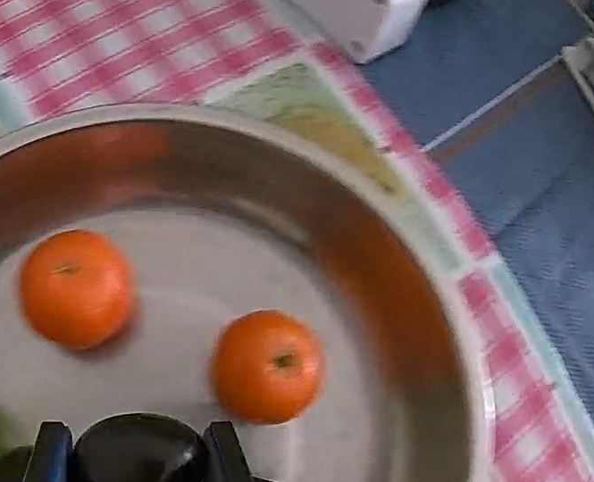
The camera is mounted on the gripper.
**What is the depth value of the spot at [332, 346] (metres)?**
Approximately 0.199m.

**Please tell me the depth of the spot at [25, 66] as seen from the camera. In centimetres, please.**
Maybe 22.2cm.

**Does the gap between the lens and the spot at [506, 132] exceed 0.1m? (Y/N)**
Y

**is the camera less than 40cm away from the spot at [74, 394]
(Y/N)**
Y

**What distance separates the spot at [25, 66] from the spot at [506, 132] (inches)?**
Somewhere around 9.1in.

